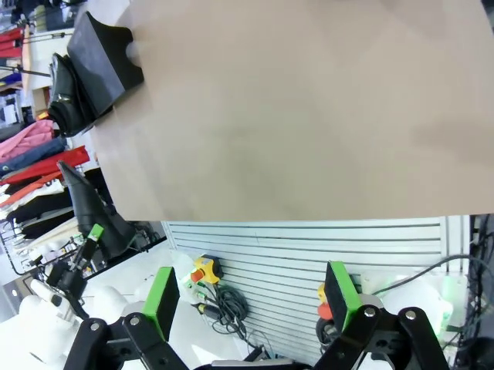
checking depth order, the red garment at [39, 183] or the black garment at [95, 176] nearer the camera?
red garment

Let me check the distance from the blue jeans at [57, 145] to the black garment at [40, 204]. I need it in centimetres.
45.4

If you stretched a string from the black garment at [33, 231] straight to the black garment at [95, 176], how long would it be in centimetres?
64.9

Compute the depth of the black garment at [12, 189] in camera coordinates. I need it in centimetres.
144.8

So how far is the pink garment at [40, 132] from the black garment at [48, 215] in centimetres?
63.5

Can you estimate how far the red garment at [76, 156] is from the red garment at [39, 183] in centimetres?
36.5

